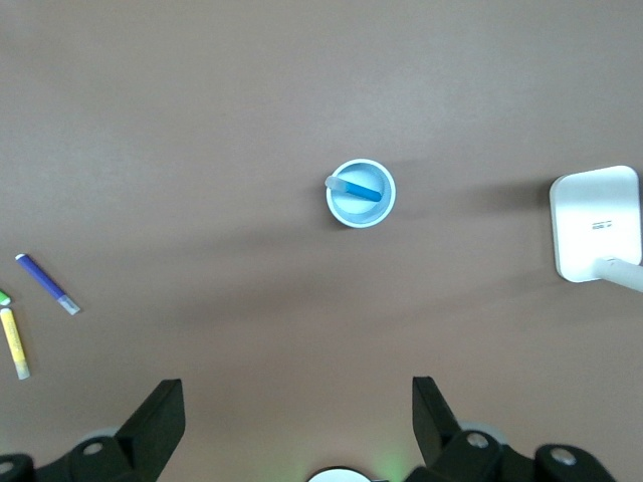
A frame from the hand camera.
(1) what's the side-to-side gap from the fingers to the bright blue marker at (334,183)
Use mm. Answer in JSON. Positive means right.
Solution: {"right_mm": 29}
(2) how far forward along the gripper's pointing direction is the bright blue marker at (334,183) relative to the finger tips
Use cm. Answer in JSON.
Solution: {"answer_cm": 39.6}
